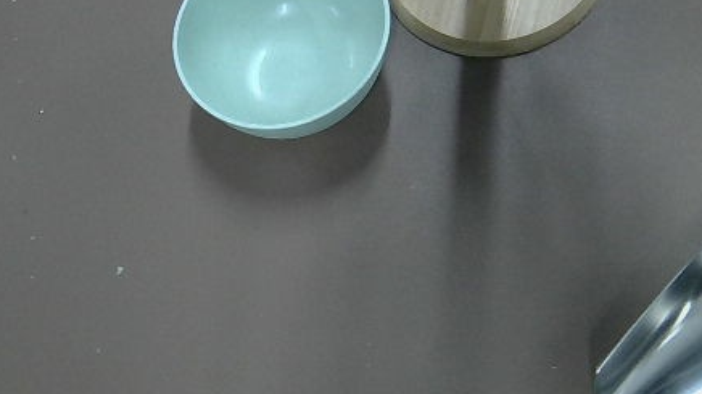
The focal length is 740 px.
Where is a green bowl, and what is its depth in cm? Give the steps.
Position in the image: (282, 29)
Opposite edges: (174, 36), (387, 36)
Apparent size = 387 - 174 = 213 px
Actual size ≈ 13.2 cm
Depth = focal length * actual size / apparent size = 740 * 13.2 / 213 = 45.9 cm
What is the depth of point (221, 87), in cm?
47.9
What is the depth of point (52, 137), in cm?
52.4
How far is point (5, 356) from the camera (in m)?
0.483
